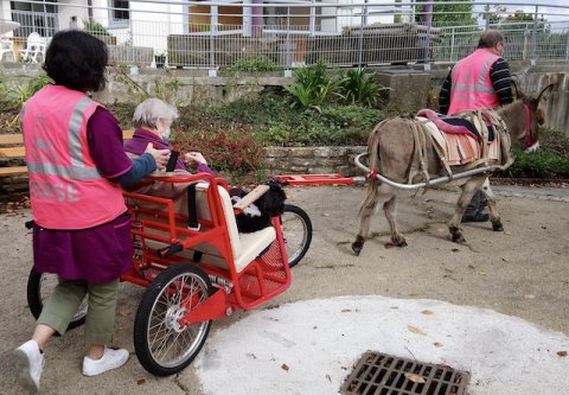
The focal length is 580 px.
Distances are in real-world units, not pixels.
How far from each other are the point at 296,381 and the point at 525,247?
3523 millimetres

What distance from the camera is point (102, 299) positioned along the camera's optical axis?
10.8 feet

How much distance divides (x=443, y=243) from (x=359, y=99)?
534 cm

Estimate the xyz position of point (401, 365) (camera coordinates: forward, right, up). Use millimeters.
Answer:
(3606, 726, -1048)

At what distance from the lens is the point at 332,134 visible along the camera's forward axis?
9.40 meters

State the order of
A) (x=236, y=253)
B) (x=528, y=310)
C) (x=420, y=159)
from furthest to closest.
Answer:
1. (x=420, y=159)
2. (x=528, y=310)
3. (x=236, y=253)

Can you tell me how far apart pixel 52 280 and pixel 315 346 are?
2.36 metres

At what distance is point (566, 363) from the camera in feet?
11.9

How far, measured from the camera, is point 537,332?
402cm

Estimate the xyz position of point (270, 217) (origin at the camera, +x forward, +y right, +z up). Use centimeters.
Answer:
(414, -10, -14)

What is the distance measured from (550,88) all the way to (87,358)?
5.18 metres

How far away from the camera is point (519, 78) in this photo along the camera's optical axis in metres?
12.5

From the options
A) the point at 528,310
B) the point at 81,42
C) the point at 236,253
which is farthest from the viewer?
the point at 528,310

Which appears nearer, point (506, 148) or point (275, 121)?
point (506, 148)

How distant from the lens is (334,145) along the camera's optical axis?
9.30m

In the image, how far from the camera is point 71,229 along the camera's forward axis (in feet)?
10.0

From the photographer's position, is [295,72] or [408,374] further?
[295,72]

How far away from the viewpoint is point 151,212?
371 centimetres

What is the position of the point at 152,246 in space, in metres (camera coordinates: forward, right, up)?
(3.82, -0.87, -0.32)

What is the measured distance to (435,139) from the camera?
5494 millimetres

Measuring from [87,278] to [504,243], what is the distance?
14.6 ft

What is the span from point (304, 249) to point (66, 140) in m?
2.83

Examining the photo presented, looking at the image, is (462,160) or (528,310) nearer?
(528,310)
